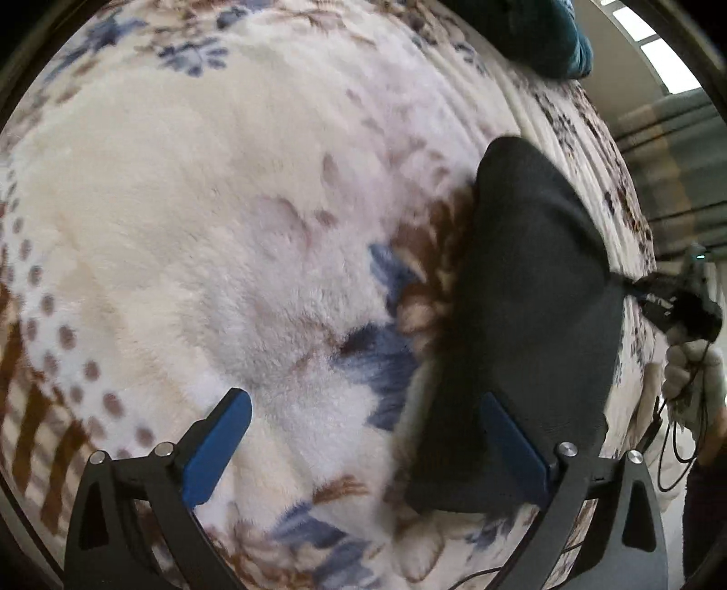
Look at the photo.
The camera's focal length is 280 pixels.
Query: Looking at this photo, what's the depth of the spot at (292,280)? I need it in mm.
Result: It's about 119 mm away.
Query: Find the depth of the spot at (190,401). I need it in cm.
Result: 9.1 cm from the camera.
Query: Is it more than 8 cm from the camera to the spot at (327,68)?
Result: Yes
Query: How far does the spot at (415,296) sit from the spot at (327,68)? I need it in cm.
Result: Roughly 16.9 cm.
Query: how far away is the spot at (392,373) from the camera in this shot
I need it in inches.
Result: 5.4 in, roughly.
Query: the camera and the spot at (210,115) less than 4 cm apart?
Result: No
